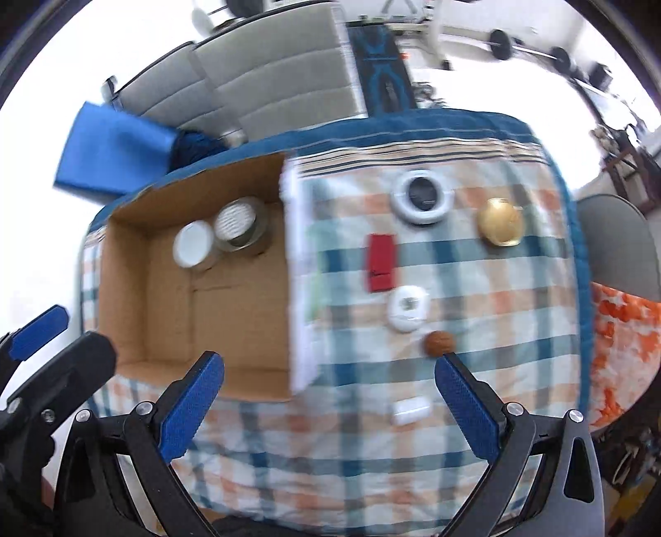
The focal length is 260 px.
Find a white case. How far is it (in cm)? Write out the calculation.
Location: (407, 310)
Opposite edges: (408, 285), (408, 332)
Span in the image = 332 − 285 = 47 px
Physical span ≈ 5.5 cm
Distance from the camera = focal length × physical span / span in the image = 260 × 5.5 / 47 = 30.4 cm
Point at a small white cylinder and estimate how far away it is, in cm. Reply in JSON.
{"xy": [410, 409], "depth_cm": 26.1}
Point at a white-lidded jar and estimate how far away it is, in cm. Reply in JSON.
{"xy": [193, 244], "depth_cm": 32.3}
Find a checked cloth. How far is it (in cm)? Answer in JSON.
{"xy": [516, 330], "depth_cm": 25.7}
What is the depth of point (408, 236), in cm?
30.2
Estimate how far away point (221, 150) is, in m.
0.724
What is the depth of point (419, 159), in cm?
30.1
